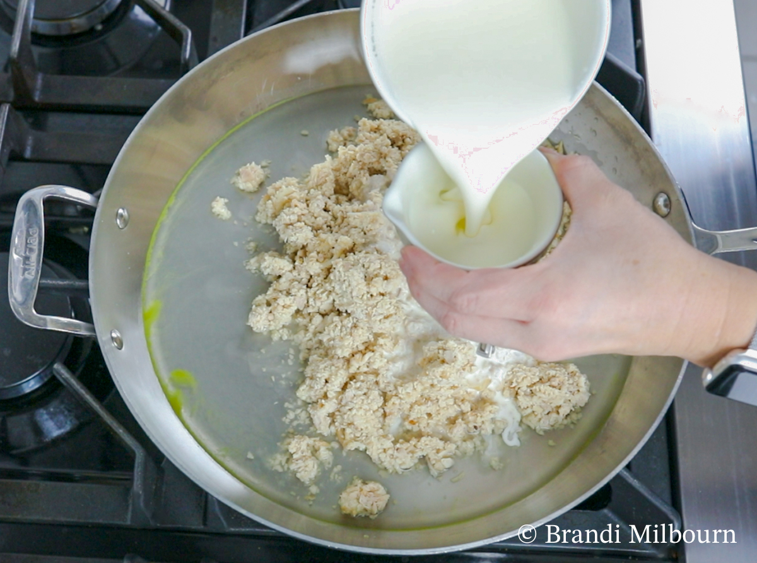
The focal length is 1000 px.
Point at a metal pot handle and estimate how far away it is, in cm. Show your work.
Position in the image: (33, 261)
Opposite edges: (38, 327), (41, 185)
Size in the image = √((41 - 38)² + (327 - 185)²) = 142 px
Actual size ≈ 7.6 cm
Distance = focal length × actual size / size in the image = 1000 × 7.6 / 142 = 53.5 cm
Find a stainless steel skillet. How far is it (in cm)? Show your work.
Position in the image: (226, 297)
Opposite edges: (35, 191), (608, 477)
Size in the image = √((608 - 35)² + (477 - 191)²) = 640 px
Actual size ≈ 38.4 cm
Distance = focal length × actual size / size in the image = 1000 × 38.4 / 640 = 60.0 cm
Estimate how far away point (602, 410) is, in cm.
58.5
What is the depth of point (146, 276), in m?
0.622
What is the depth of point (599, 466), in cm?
56.4
